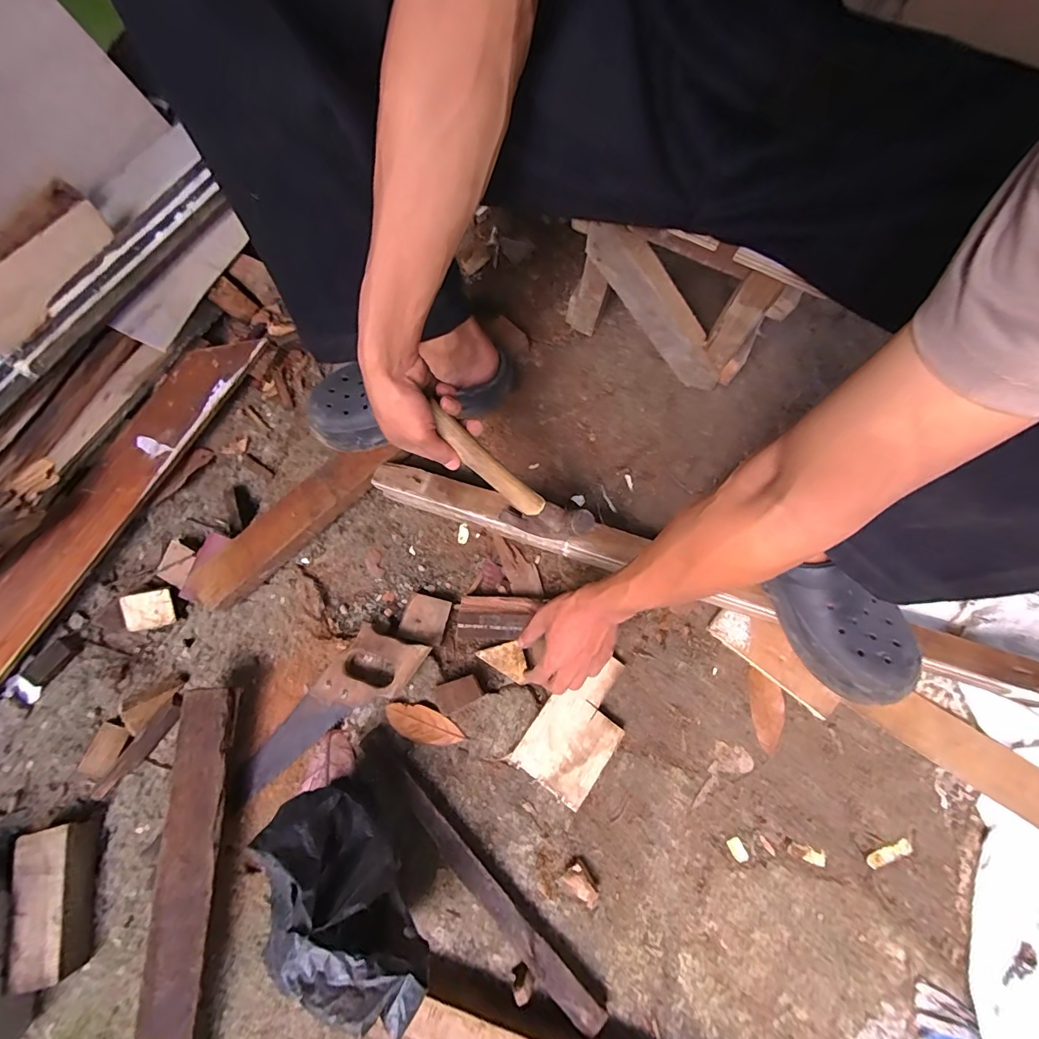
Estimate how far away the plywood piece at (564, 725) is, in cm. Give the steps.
Endpoints: (624, 667), (540, 785)
Physical size ≈ 18.4 cm
Size in pixels = √((624 − 540)² + (785 − 667)²) = 145 px
Focal length ≈ 470 px
Depth = focal length × physical size / size in pixels = 470 × 18.4 / 145 = 59.6 cm
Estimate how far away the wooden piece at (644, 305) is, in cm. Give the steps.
Endpoints: (593, 223), (716, 384)
Physical size ≈ 27.0 cm
Size in pixels = √((716 − 593)² + (384 − 223)²) = 203 px
Depth = focal length × physical size / size in pixels = 470 × 27.0 / 203 = 62.5 cm
